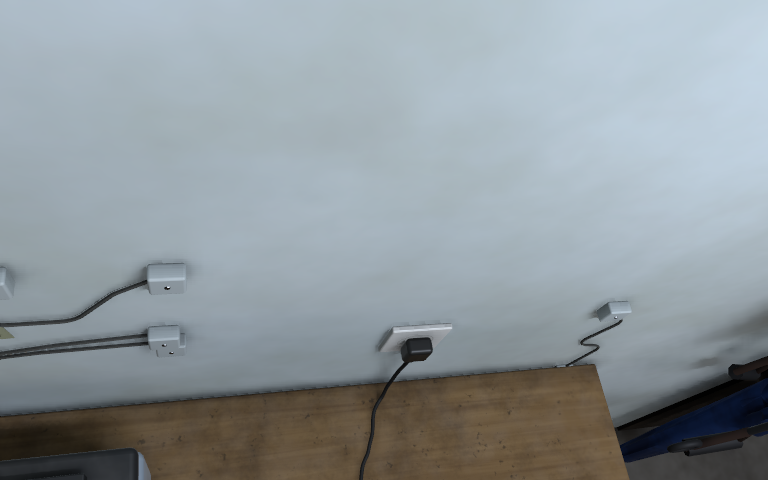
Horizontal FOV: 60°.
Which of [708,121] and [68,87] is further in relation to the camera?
[708,121]

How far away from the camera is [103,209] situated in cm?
51.2

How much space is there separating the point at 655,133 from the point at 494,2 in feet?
0.737

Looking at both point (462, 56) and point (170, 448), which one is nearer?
point (462, 56)

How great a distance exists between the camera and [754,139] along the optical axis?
568 mm

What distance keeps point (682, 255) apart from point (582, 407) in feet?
1.515

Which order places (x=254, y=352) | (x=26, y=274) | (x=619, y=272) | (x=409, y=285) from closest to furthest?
(x=26, y=274) → (x=409, y=285) → (x=619, y=272) → (x=254, y=352)

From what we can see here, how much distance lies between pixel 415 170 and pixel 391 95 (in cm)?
10.0

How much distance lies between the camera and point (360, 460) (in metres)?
1.032

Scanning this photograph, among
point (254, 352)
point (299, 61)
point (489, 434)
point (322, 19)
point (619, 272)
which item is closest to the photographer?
point (322, 19)

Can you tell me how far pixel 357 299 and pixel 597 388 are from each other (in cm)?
62.5

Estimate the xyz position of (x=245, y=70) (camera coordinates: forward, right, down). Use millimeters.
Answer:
(399, -83, -102)

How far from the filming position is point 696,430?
152.2 centimetres

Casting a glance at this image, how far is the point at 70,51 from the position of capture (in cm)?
36.5

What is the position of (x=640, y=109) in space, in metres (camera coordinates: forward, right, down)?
(0.500, 0.193, -0.098)

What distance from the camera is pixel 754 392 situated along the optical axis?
4.457 ft

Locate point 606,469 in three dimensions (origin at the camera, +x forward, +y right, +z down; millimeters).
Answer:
(1121, 375, 387)

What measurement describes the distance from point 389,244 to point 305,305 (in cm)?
16.0

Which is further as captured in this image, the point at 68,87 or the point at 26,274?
the point at 26,274

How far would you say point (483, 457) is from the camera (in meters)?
1.080

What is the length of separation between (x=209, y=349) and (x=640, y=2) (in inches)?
25.25

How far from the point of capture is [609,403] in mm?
1644

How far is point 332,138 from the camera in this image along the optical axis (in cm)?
47.4
